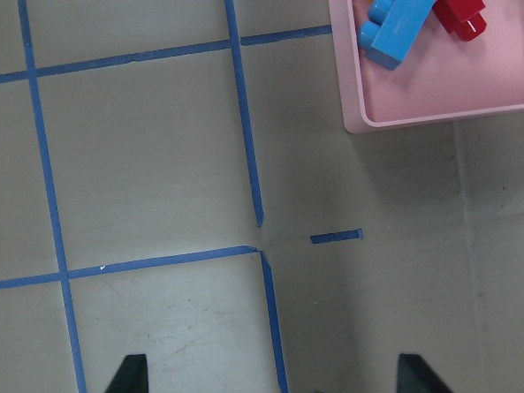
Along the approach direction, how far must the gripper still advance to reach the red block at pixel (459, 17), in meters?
0.304 m

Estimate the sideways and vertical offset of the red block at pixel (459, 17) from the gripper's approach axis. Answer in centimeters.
21.5 cm to the right / 23.4 cm up

